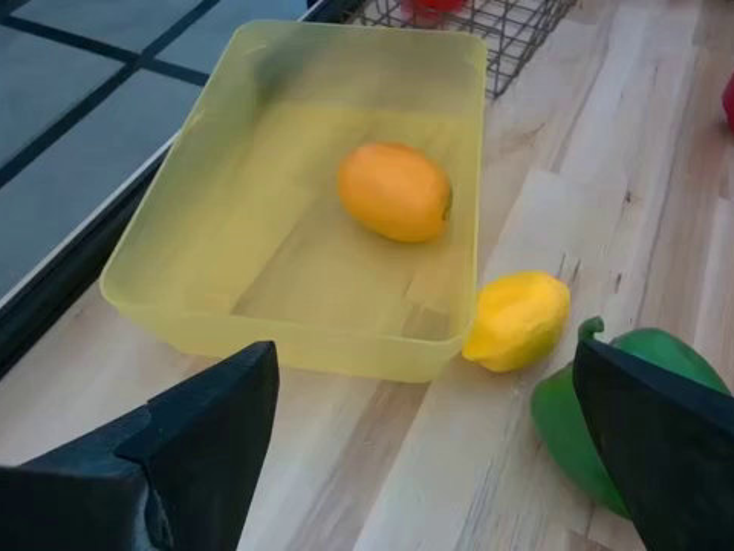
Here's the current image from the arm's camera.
the green pepper @ (569, 432) camera depth (centimetres) ... 22
range delta the orange lemon @ (395, 193) minus the point at (546, 299) (centimetres) ... 4
3D dist the yellow lemon @ (514, 319) to the yellow tray @ (300, 199) (centimetres) ... 18
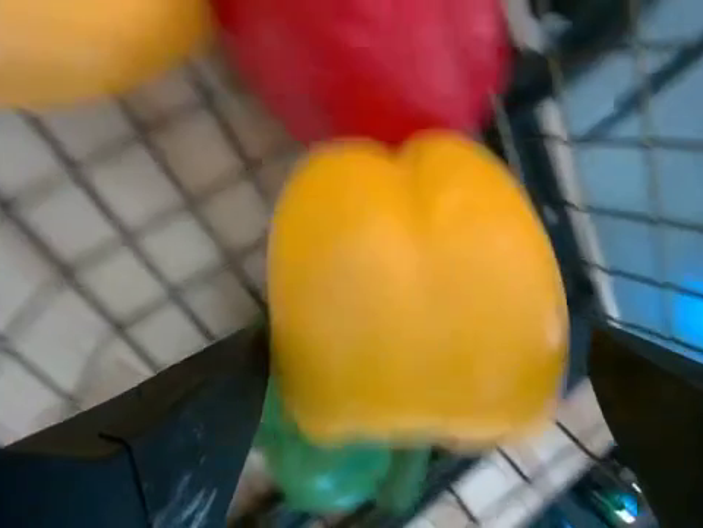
the yellow pepper @ (415, 286) camera depth (centimetres) ... 9
range delta the point at (38, 426) minus the point at (43, 185) (centimetres) ... 3
3D dist the point at (38, 426) to the yellow pepper @ (415, 286) (centimetres) ... 18
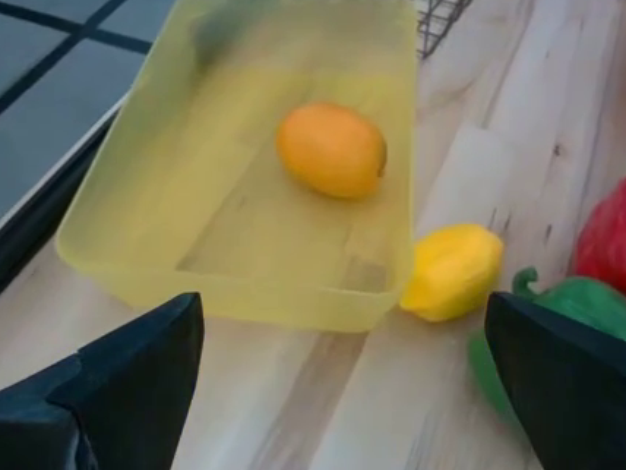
the tray @ (253, 141) camera depth (centimetres) ... 37
range delta the orange lemon @ (331, 151) minus the yellow lemon @ (451, 271) (centimetres) ... 4
3D dist the yellow lemon @ (451, 271) to the orange lemon @ (331, 151) (centimetres) ... 11
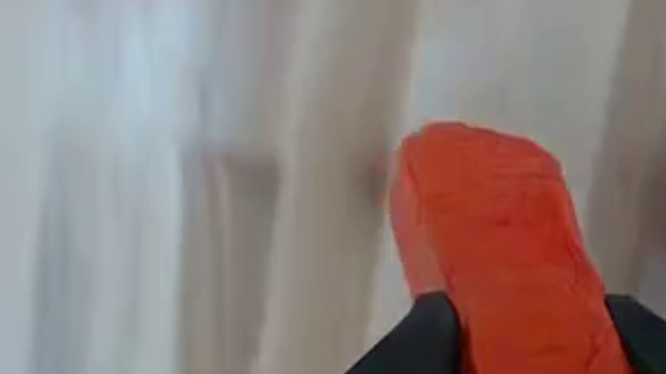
the long orange plastic carrot @ (537, 336) camera depth (centimetres) ... 9
3D dist the long orange plastic carrot @ (537, 336) to the point at (277, 179) (centimetres) ... 23
